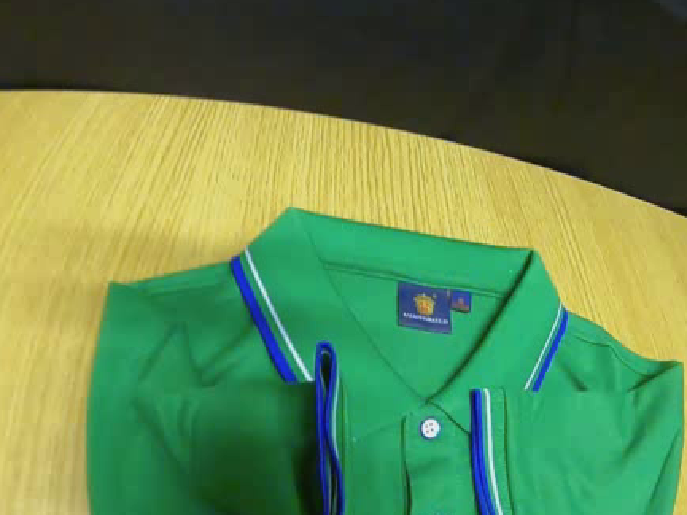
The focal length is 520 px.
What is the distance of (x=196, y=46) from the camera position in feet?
0.918

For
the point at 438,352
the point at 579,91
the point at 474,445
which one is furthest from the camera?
the point at 579,91

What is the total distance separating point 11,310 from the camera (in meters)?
0.187

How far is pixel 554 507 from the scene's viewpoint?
17.8 cm

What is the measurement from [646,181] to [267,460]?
0.382m

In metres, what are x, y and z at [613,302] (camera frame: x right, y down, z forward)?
(0.169, 0.026, 0.286)

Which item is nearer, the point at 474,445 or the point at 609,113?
the point at 474,445

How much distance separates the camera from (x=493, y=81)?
30.5 cm

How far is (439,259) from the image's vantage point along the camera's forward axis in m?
0.260

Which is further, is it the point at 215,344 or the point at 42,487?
the point at 215,344

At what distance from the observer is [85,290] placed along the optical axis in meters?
0.205

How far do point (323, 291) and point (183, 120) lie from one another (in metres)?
0.167

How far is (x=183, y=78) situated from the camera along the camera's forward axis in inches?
11.86

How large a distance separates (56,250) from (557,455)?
0.839 ft

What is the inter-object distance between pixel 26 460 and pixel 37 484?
0.037 feet

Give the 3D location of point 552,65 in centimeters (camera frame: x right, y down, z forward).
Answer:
(13.3, -14.6, 29.0)

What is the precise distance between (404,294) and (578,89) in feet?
0.678

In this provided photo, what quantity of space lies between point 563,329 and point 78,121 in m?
0.316

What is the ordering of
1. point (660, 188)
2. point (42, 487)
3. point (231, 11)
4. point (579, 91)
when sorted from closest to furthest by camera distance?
point (42, 487)
point (231, 11)
point (579, 91)
point (660, 188)

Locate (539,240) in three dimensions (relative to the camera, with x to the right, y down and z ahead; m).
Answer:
(0.124, -0.015, 0.308)

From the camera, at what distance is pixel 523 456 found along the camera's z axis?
0.192 m

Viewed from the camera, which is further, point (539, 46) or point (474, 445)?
point (539, 46)

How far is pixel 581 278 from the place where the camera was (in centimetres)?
29.4
